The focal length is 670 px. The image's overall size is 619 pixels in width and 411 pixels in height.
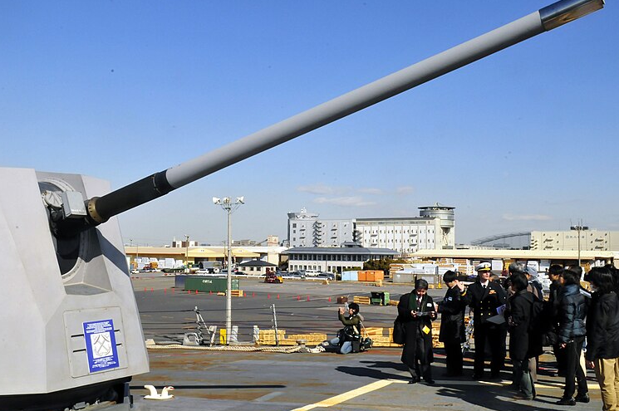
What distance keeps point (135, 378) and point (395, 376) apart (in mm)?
3905

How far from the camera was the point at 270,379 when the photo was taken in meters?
9.57

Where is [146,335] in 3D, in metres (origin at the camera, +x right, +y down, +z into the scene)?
(-6.64, 5.32, 27.06)

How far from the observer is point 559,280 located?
8452mm

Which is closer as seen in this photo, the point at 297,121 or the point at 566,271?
the point at 297,121

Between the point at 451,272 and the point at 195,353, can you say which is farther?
the point at 195,353

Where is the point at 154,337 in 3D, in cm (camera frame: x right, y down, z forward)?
(-604, 514, 2582)

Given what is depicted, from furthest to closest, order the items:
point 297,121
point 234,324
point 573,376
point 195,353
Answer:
point 234,324, point 195,353, point 573,376, point 297,121

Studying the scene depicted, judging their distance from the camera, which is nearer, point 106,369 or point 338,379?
point 106,369

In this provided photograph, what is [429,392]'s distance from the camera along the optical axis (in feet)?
28.0

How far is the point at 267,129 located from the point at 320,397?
370 cm

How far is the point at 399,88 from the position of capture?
548cm

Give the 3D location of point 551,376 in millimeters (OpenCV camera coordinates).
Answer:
(3559, 2519, 9854)

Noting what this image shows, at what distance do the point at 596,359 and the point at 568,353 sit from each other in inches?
36.6

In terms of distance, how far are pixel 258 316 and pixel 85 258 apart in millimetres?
30986

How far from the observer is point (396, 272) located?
76731 mm

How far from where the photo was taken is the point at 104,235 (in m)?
7.09

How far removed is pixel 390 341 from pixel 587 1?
13720 mm

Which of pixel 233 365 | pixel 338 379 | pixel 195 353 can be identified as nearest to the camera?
pixel 338 379

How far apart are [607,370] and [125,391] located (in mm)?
4879

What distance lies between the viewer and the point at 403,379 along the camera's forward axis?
9.62 m

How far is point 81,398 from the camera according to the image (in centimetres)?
634

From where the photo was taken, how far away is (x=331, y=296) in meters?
55.6
